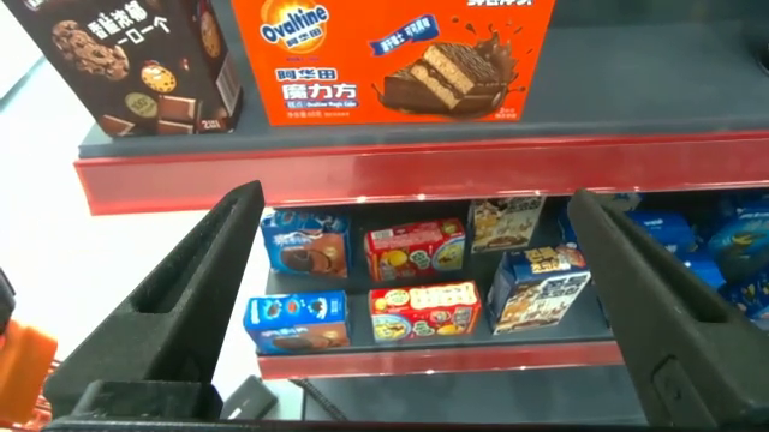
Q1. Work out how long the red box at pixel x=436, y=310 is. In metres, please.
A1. 0.150 metres

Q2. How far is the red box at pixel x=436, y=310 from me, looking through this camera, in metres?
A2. 0.542 metres

